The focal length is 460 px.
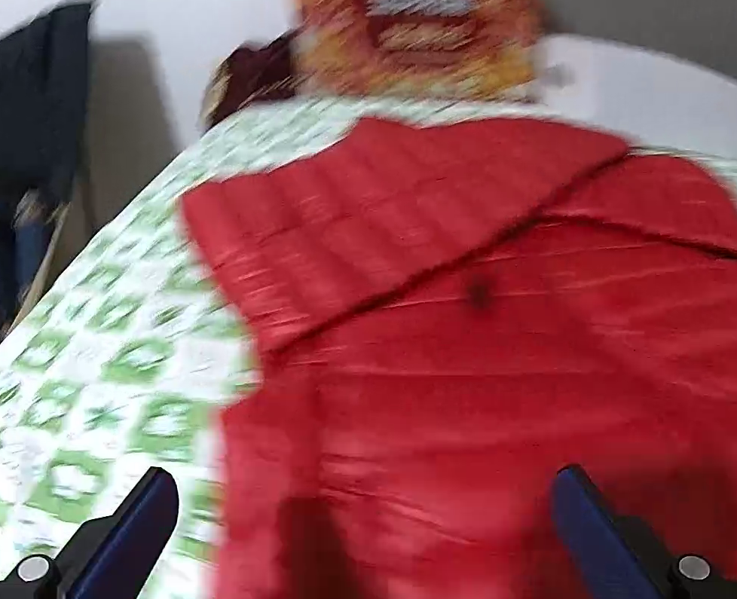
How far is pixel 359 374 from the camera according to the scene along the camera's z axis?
212 mm

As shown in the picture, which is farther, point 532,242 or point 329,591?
point 532,242

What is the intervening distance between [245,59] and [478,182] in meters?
0.627

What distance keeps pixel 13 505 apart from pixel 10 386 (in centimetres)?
10.4

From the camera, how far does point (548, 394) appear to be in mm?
197

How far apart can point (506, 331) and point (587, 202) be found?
0.576ft

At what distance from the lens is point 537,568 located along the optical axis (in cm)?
13.1

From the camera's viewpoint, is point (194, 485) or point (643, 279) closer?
point (194, 485)

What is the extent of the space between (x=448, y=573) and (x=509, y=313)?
15.3 centimetres

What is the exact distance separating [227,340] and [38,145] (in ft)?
2.481

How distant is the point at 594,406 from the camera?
19.0cm

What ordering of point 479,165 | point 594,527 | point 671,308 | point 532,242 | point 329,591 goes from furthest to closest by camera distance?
point 479,165 > point 532,242 > point 671,308 > point 329,591 > point 594,527

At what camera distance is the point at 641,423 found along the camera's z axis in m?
0.181

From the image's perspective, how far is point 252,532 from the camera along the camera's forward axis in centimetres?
14.9

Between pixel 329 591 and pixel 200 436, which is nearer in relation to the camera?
pixel 329 591

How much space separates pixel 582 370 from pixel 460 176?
0.204m

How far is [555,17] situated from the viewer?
71.7 cm

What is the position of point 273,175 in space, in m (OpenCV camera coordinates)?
(-0.079, -0.105, 0.378)

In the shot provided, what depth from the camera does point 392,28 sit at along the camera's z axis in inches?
24.42

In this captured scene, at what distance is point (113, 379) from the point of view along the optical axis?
0.256 m

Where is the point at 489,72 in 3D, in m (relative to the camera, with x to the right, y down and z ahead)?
(0.189, -0.364, 0.662)

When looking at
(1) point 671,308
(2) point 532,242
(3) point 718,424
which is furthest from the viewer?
(2) point 532,242

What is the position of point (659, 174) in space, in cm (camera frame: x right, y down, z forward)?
(28.5, -13.0, 38.3)
